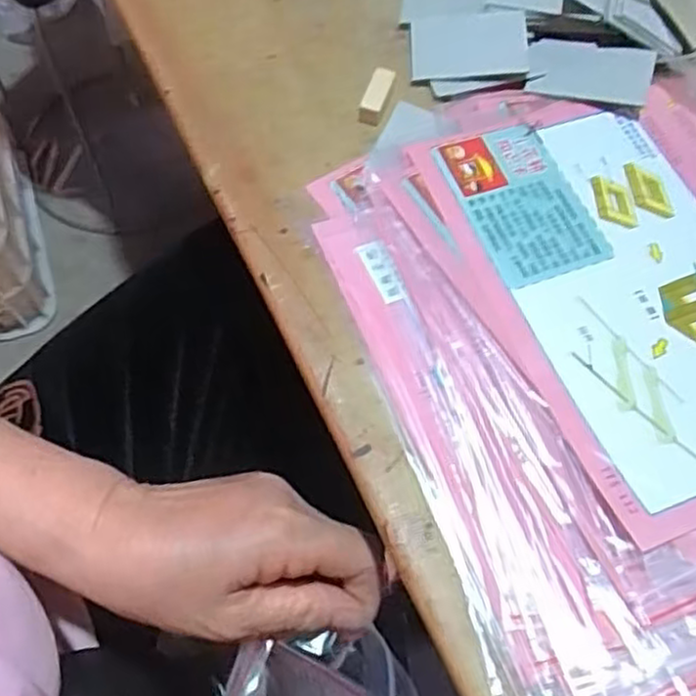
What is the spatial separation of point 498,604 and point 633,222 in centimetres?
19.0

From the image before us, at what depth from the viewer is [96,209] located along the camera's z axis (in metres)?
1.245

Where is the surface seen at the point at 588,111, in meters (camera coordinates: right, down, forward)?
(0.124, -0.122, 0.373)

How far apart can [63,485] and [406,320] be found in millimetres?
161

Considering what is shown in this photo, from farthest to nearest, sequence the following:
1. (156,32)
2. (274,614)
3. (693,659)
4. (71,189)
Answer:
1. (71,189)
2. (156,32)
3. (274,614)
4. (693,659)

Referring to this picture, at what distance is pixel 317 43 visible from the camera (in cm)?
39.6

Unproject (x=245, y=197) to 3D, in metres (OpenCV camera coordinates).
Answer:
(-0.049, -0.071, 0.345)

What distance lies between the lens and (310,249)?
33.6 centimetres

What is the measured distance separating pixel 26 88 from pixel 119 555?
131.2cm

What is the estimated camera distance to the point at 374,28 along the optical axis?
1.315 feet

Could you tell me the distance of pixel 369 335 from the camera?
0.316m

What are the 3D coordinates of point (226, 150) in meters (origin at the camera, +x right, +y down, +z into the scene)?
(-0.060, -0.098, 0.358)

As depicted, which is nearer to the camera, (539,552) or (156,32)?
(539,552)

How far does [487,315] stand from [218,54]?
8.13 inches

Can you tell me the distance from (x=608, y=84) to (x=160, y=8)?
0.807 feet

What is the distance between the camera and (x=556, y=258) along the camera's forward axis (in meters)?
0.331

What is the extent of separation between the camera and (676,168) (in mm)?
362

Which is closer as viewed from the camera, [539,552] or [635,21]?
[539,552]

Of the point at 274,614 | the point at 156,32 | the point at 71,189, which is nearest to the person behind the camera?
the point at 274,614

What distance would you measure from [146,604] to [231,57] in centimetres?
27.7

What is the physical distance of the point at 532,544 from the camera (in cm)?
27.6

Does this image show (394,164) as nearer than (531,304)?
No

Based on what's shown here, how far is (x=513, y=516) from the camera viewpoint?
0.281m
